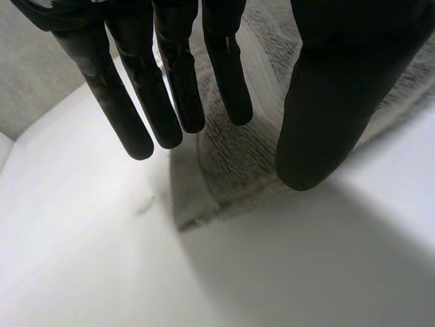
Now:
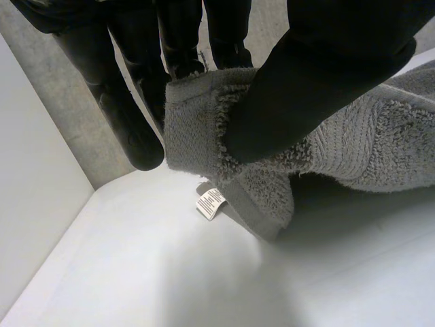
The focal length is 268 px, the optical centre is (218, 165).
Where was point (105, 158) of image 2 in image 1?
[9, 103]
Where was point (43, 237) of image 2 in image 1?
out of view
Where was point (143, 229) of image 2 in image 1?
[68, 150]
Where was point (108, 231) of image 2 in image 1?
[36, 166]
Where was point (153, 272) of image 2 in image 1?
[83, 176]
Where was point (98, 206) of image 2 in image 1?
[21, 152]
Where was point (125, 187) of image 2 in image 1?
[44, 126]
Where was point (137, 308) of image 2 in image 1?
[74, 205]
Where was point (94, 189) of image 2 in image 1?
[13, 140]
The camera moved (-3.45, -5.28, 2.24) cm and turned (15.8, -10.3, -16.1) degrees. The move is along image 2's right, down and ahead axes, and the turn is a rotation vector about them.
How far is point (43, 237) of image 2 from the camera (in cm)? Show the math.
In image 1: out of view, so can't triangulate
Estimated depth ≈ 43.9 cm
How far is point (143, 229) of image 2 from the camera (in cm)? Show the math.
In image 1: (68, 150)
Lens distortion: small
Without the rotation = (68, 150) rotated by (-15.8, 10.3, 16.1) degrees = (125, 190)
Disparity in y = 190 - 229 = -39 px
Pixels from centre = 190 - 165 = 25 px
Depth = (focal length · move down - pixels from centre · move ahead) / disparity = (268 · (-5.28) - 25 · 2.24) / (-39) = (-1415.04 - 56) / (-39) = -1471.04 / (-39) = 37.7 cm
